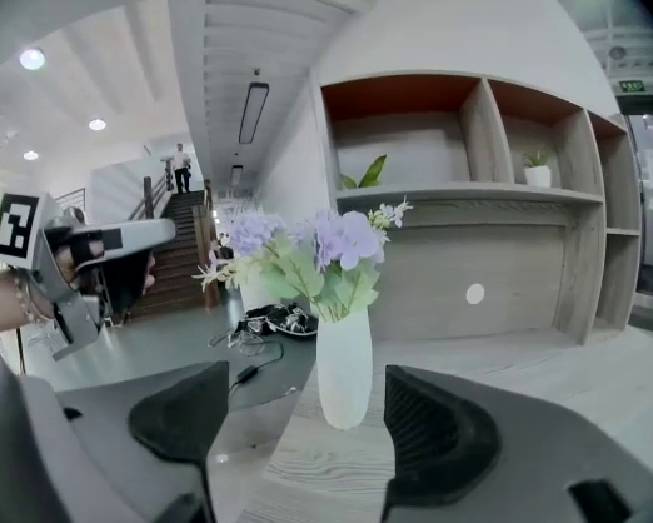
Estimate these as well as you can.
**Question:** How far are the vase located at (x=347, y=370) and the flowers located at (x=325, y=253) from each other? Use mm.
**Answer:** 141

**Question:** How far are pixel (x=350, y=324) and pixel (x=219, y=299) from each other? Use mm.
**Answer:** 2531

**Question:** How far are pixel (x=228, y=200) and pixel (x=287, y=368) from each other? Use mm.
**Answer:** 5263

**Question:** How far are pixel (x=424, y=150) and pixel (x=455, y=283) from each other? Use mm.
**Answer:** 310

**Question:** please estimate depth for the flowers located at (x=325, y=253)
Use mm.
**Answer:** 170

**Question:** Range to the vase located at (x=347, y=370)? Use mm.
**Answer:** 200

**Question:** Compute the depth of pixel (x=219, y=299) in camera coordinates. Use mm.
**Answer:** 2235

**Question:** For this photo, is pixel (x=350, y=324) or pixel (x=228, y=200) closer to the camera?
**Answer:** pixel (x=350, y=324)

